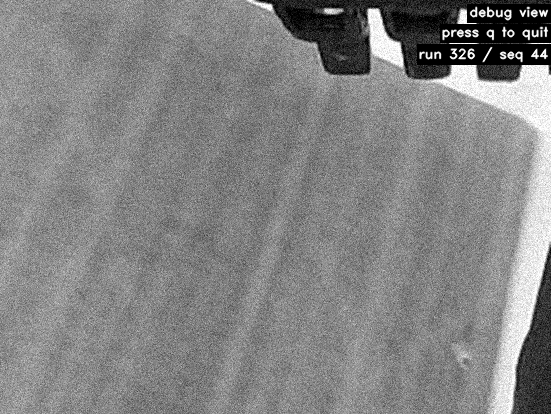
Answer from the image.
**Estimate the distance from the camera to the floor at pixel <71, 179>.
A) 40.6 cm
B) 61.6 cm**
B) 61.6 cm

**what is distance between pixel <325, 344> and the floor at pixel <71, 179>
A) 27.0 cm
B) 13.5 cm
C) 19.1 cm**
A) 27.0 cm

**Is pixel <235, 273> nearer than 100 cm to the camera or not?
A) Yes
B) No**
A) Yes

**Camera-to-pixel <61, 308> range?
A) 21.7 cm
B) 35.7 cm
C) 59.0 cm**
C) 59.0 cm

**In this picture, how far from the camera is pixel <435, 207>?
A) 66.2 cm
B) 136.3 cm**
A) 66.2 cm

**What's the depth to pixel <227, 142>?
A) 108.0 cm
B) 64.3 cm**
B) 64.3 cm

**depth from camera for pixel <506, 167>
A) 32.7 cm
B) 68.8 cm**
B) 68.8 cm

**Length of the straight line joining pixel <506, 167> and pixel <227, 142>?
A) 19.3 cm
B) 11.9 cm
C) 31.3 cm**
C) 31.3 cm

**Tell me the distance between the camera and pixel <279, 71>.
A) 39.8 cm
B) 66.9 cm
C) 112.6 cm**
B) 66.9 cm

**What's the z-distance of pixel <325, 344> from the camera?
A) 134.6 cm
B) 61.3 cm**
B) 61.3 cm

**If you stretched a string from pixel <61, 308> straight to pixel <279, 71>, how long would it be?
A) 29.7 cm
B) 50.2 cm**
A) 29.7 cm

